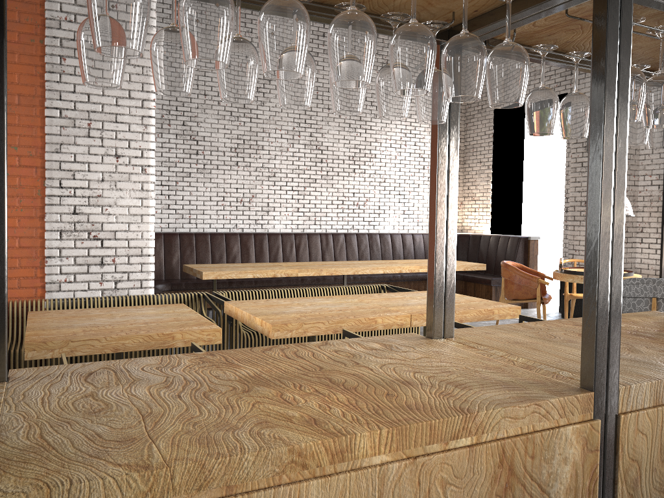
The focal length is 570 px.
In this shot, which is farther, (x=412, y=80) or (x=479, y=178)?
(x=479, y=178)

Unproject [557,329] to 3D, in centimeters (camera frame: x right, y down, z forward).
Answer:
(77, 31, 197)

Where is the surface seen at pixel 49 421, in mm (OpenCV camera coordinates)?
(-499, 326, 1017)

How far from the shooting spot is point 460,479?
1.08m

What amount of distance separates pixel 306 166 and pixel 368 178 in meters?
1.19

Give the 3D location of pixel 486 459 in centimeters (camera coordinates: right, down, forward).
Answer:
(30, 43, 111)

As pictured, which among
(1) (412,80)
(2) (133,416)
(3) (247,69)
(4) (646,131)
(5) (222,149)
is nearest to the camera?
(2) (133,416)

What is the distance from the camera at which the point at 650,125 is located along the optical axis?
1587mm

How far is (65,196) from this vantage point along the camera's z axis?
4.58 m

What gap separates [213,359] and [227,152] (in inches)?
300

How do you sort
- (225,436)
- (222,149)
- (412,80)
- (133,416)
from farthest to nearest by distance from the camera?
(222,149) → (412,80) → (133,416) → (225,436)

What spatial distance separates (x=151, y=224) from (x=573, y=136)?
3831 millimetres

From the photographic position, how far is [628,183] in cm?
759

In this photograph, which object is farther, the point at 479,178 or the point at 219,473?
the point at 479,178

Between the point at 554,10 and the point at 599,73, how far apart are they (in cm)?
28

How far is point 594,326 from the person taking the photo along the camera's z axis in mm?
1253

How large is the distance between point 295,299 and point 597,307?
11.0ft

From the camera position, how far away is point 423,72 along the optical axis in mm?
1185

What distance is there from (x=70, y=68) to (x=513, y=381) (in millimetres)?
4401

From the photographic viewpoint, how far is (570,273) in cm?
652

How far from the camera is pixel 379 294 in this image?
4.89 m

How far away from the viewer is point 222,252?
8.29 m

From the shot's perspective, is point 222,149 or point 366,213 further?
point 366,213
